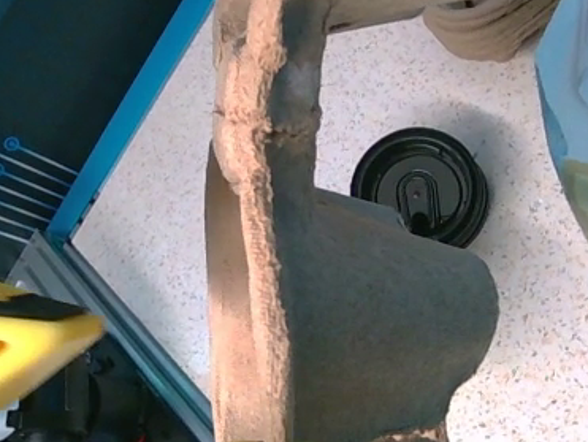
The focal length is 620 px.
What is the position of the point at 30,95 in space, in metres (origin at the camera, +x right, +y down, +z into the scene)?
(-0.309, -0.147, 0.719)

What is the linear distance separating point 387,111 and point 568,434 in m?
0.29

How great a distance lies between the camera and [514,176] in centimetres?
46.1

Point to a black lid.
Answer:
(423, 184)

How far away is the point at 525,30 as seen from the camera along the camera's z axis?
17.35 inches

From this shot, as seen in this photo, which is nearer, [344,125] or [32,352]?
[32,352]

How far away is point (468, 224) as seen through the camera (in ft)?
1.41

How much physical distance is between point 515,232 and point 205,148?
1.121 feet

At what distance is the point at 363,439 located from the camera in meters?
0.11

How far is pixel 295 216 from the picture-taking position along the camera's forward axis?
90 millimetres

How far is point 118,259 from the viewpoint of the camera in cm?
68.3

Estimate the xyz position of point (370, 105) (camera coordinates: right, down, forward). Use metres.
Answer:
(0.067, -0.102, 0.556)

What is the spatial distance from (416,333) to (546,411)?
13.41 inches

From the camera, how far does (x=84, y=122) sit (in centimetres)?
77.8

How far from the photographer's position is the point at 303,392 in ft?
0.30

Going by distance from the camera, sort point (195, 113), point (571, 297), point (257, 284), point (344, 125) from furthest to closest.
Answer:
1. point (195, 113)
2. point (344, 125)
3. point (571, 297)
4. point (257, 284)

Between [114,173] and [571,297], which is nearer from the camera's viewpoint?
[571,297]
